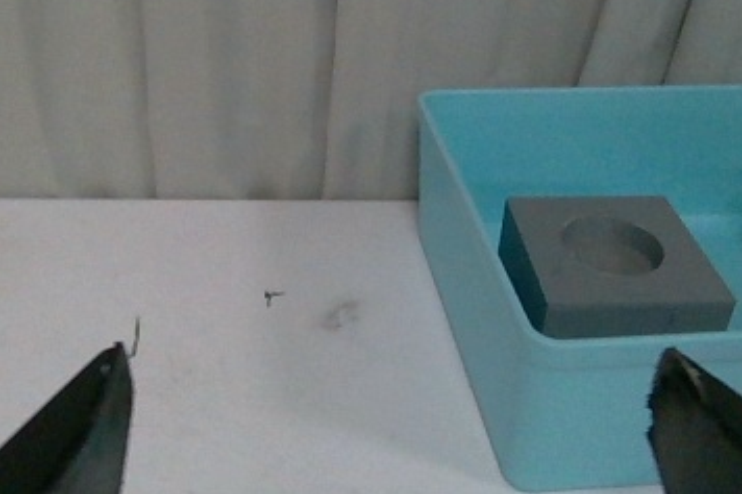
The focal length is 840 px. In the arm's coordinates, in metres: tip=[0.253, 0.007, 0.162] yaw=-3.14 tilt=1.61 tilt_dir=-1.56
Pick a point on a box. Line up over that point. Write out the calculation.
Box: pixel (570, 399)
Spot straight below the gripper: below the picture
Error right in the picture ~ 0.111 m
Error up in the picture ~ 0.187 m
Picture right, in the arm's axes = (cos(yaw), sin(yaw)) = (cos(-3.14), sin(-3.14)) = (-1.000, -0.002)
Picture up, in the arm's axes = (-sin(yaw), cos(yaw)) = (0.002, -1.000)
Move = error right * picture right + error up * picture up = 0.111 * (-1.000, -0.002) + 0.187 * (0.002, -1.000) = (-0.111, -0.187) m
Goal = tip + move = (0.253, 0.007) + (-0.111, -0.187) = (0.142, -0.180) m
Length of the move = sqrt((-0.111)**2 + (-0.187)**2) = 0.217 m
Lined up already (within 0.02 m)? 0.217 >= 0.02, so no
